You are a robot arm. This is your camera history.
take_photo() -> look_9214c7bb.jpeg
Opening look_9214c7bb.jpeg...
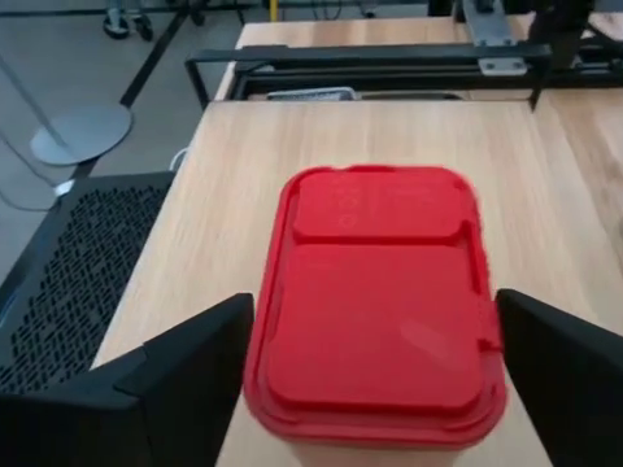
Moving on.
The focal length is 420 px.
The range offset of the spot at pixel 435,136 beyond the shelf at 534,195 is 3.4 cm.
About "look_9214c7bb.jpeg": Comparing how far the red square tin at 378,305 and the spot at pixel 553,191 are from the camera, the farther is the spot at pixel 553,191.
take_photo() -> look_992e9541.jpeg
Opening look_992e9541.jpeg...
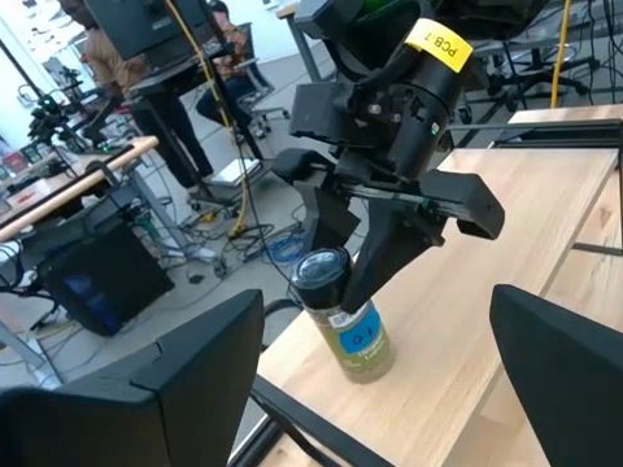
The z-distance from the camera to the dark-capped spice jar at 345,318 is 29.4 cm.
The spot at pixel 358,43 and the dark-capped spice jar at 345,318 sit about 18.5 cm from each other.
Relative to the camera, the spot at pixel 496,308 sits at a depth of 10.2 cm.
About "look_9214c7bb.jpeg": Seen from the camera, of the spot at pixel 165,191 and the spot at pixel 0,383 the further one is the spot at pixel 165,191.
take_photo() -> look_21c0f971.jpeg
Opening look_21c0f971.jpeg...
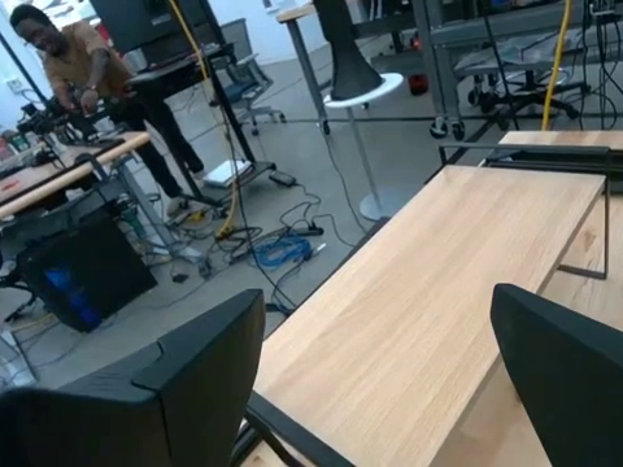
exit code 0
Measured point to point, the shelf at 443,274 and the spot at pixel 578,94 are 289.8 cm apart.
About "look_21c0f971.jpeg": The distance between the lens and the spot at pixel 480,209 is 46.4 cm.
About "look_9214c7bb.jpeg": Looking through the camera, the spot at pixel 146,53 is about 224.8 cm away.
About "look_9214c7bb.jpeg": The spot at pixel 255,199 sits 21.7 cm from the camera.
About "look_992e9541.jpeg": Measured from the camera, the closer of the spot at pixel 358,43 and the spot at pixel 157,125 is the spot at pixel 358,43.
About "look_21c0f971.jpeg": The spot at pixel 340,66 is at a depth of 196.7 cm.
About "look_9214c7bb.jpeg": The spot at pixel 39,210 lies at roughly 157.0 cm from the camera.
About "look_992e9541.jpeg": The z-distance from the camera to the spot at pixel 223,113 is 295.1 cm.
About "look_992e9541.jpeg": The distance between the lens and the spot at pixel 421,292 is 37.6 cm.
